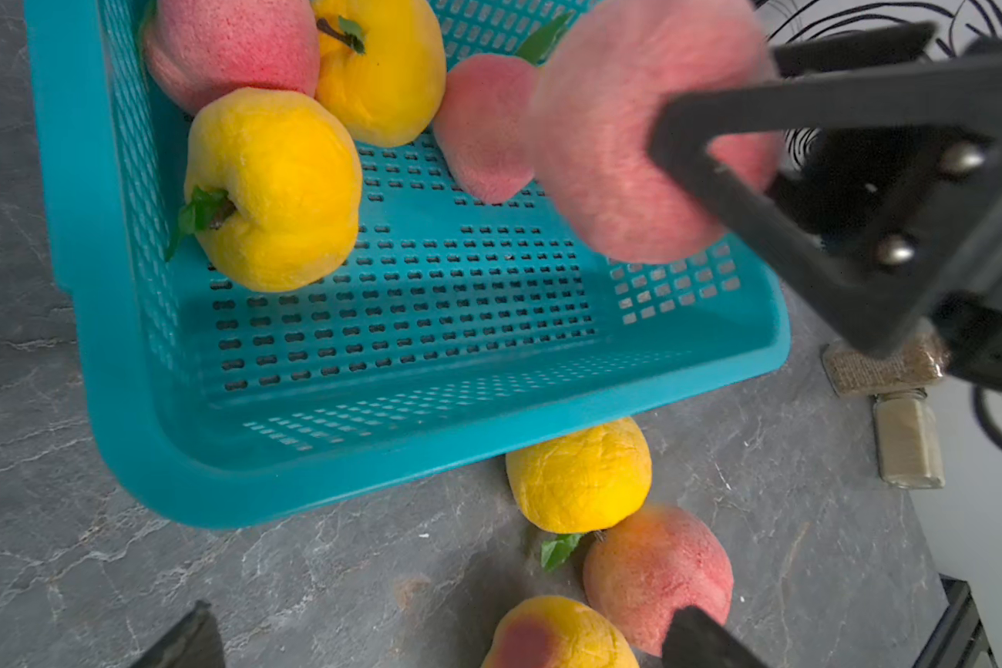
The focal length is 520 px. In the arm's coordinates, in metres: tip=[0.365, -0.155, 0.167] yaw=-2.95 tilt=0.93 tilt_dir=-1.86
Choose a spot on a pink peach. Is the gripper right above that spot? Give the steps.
Pink peach: pixel (627, 110)
Where the gripper would land: (248, 566)
Error right in the picture ≈ 0.051 m
Error up in the picture ≈ 0.121 m
Picture right, in the arm's axes = (cos(yaw), sin(yaw)) = (cos(-2.95), sin(-2.95)) = (-0.982, -0.190)
Picture up, in the arm's axes = (-sin(yaw), cos(yaw)) = (0.190, -0.982)
Move = error right · picture right + error up · picture up = 0.051 · (-0.982, -0.190) + 0.121 · (0.190, -0.982) = (-0.027, -0.129) m
Target = tip + move = (0.365, -0.155) + (-0.027, -0.129) = (0.338, -0.284) m
Distance to move = √((-0.027)² + (-0.129)²) = 0.132 m
Lined up (within 0.02 m)? 0.132 ≥ 0.02, so no
